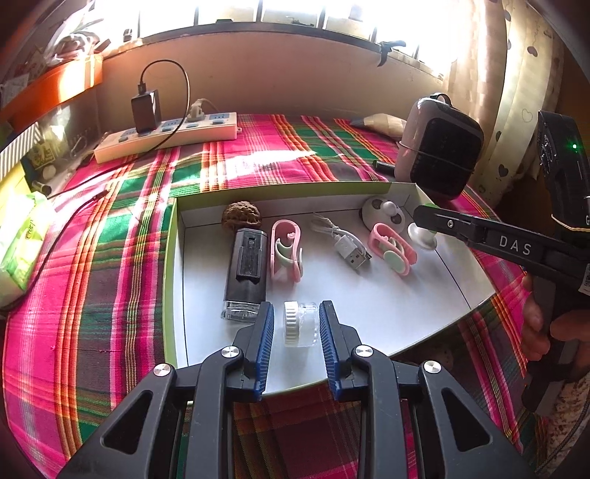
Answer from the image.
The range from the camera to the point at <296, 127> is 0.376 m.
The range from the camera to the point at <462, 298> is 0.170 m.
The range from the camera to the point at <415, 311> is 0.159 m.
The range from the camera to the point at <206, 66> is 0.343 m.
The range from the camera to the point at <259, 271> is 0.142 m.
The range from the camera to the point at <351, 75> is 0.417 m.
